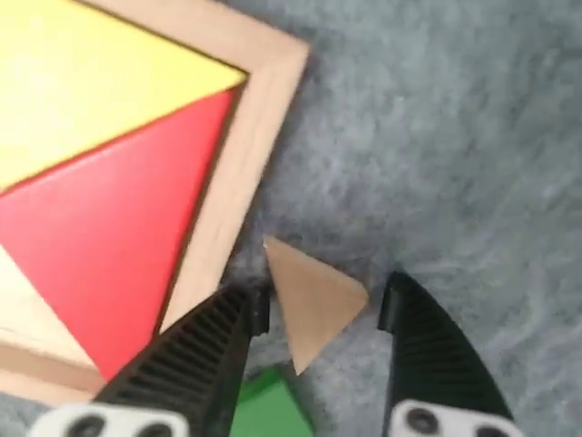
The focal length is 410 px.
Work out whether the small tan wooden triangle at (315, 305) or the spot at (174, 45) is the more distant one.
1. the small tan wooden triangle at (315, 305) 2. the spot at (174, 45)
1
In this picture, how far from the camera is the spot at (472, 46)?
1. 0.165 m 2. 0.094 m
2
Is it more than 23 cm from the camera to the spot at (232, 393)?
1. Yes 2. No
2
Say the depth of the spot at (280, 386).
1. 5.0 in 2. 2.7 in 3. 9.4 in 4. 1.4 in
1
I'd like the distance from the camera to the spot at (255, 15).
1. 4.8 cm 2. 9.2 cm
2
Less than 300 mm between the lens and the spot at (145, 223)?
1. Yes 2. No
1
